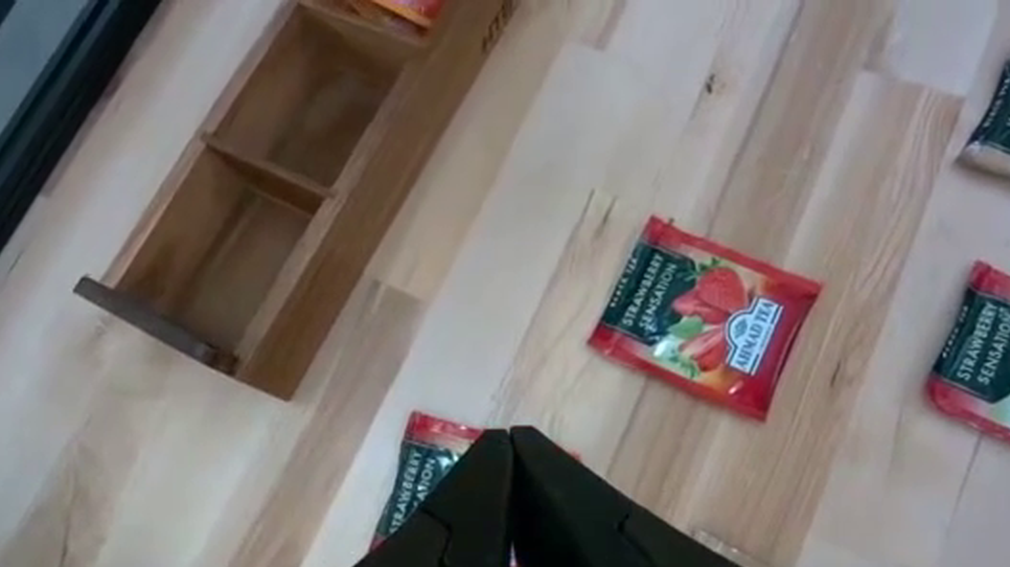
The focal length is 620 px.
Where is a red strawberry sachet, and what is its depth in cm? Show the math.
Location: (710, 309)
Edges: (619, 281), (788, 353)
Apparent size = √((788 − 619)² + (353 − 281)²) = 184 px
Real size ≈ 7.4 cm
Distance = focal length × real size / apparent size = 620 × 7.4 / 184 = 24.9 cm
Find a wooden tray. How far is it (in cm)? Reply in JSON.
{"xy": [232, 276], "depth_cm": 29.5}
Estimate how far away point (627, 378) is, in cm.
26.0
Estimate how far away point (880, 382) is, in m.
0.245
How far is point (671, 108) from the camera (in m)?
0.287
